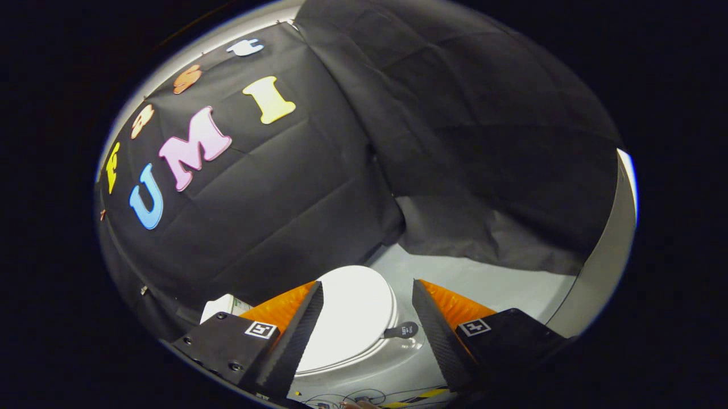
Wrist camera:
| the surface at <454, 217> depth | 754 mm |
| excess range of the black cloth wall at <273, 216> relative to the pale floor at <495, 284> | 183 mm |
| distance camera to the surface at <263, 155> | 634 mm |
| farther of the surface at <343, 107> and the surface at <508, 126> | the surface at <343, 107> |
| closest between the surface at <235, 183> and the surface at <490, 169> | the surface at <490, 169> |
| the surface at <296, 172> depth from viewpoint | 710 mm |
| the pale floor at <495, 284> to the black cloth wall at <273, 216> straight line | 918 mm |
